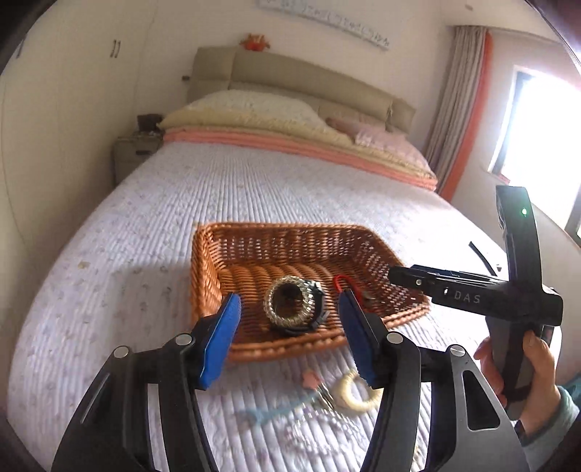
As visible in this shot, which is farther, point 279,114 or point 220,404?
point 279,114

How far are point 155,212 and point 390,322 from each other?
42.3cm

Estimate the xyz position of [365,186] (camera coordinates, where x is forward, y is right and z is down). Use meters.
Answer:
(0.881, 0.313, -0.226)

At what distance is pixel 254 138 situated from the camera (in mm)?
959

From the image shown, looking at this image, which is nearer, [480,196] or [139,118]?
[139,118]

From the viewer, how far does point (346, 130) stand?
1158mm

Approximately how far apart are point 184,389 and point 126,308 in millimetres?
224

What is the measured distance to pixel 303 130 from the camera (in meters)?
1.004

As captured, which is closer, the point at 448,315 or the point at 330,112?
the point at 448,315

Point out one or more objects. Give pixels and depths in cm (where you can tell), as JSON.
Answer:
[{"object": "cream coil ring", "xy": [358, 394]}, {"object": "pale blue chain", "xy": [261, 415]}, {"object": "gold coil bracelet", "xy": [289, 307]}, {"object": "brown wicker basket", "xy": [207, 269]}, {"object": "pink charm", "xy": [312, 379], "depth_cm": 19.2}]

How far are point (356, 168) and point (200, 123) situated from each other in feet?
2.737

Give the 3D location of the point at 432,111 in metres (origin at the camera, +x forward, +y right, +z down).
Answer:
(1.693, 1.477, -1.342)

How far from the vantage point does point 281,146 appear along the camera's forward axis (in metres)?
1.009

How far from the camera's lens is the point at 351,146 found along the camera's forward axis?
109.3cm

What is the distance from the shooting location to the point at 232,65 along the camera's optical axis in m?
1.152

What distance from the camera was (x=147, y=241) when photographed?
30.6cm

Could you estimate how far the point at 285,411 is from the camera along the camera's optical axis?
0.166m

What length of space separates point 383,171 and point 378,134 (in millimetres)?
240
